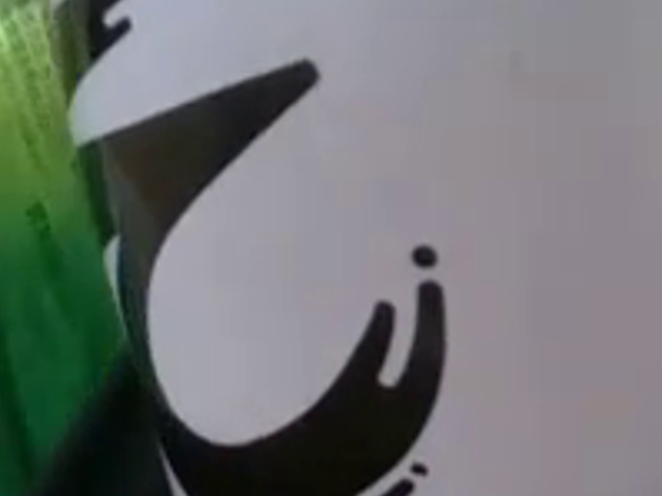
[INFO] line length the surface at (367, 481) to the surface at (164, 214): 23 millimetres.
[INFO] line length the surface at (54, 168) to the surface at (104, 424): 41 millimetres.
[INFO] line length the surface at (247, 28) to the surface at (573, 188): 21 millimetres.
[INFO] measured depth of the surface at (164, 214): 74 millimetres.
